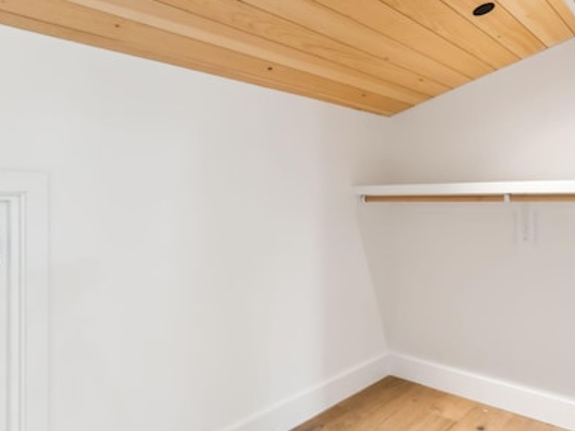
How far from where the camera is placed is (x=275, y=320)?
234cm

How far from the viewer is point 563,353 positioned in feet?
7.92

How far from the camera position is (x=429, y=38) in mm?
2044

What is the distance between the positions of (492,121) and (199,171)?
1.77m

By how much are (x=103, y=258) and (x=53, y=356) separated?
0.36 m

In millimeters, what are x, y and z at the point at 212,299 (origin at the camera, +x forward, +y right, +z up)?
(2041, -337, -374)

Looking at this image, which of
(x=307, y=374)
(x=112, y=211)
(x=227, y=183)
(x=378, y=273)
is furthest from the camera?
(x=378, y=273)

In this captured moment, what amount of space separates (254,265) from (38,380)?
1008mm

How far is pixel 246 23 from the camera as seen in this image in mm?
1648

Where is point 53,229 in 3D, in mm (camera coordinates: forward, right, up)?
(1558, -800, -47)

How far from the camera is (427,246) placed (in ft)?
9.60

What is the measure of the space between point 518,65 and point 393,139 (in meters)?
0.87

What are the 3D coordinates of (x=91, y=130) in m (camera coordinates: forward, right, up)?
(1.63, -0.71, 0.31)

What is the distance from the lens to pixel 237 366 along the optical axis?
2.16 m

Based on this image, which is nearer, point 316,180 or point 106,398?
point 106,398

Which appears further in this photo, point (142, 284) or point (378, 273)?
point (378, 273)

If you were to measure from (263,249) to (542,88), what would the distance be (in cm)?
177

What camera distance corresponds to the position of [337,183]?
2.71m

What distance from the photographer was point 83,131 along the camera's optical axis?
1613 mm

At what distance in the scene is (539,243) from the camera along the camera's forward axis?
8.11ft

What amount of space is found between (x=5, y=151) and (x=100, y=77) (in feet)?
1.37

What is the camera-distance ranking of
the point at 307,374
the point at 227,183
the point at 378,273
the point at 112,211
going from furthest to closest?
the point at 378,273 → the point at 307,374 → the point at 227,183 → the point at 112,211

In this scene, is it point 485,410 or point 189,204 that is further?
point 485,410
